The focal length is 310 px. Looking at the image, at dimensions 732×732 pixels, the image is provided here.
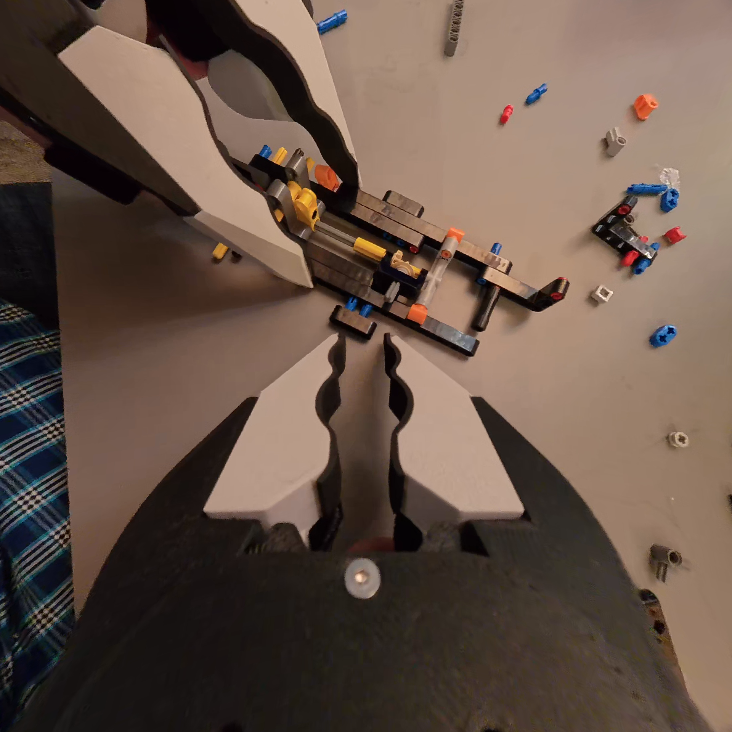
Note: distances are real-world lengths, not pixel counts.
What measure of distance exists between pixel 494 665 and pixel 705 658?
18.8cm

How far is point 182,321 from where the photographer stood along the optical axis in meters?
0.15

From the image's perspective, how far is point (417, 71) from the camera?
0.21m

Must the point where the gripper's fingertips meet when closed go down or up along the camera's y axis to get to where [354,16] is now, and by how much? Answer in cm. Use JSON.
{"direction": "up", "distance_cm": 22.7}

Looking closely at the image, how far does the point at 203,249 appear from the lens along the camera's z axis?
161 mm

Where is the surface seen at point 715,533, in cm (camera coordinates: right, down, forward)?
(17.2, 8.3, 15.1)

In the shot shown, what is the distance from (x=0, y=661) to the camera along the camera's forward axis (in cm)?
11.5

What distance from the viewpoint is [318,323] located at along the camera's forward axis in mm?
158

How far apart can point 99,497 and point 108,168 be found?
0.414ft

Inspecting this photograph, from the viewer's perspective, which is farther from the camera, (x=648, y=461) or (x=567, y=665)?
(x=648, y=461)

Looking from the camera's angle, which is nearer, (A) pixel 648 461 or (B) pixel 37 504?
(B) pixel 37 504

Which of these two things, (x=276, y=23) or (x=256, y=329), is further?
(x=256, y=329)

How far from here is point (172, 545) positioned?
2.24 inches

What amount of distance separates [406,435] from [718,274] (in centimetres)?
24.5

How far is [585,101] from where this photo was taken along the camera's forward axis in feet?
0.70

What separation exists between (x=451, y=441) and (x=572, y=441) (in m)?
0.11

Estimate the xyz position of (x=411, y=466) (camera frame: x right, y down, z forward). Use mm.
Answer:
(11, 24, 72)

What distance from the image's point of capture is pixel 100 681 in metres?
0.04

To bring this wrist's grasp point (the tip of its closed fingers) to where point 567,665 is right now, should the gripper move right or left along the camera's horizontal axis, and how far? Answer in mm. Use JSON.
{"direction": "right", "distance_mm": 26}

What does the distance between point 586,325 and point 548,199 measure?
0.08 metres

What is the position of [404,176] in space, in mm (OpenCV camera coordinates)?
(23, -114, 185)

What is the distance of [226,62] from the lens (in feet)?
0.41

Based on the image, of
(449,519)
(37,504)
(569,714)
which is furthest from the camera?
(37,504)

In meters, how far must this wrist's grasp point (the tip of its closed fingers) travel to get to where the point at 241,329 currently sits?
0.06

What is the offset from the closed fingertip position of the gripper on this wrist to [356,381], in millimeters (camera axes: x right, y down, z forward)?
(-5, 23, 0)

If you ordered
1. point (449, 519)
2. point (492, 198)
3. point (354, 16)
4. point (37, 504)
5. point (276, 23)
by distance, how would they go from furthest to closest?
point (354, 16) > point (492, 198) > point (37, 504) > point (276, 23) > point (449, 519)

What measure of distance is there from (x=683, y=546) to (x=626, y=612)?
0.16 m
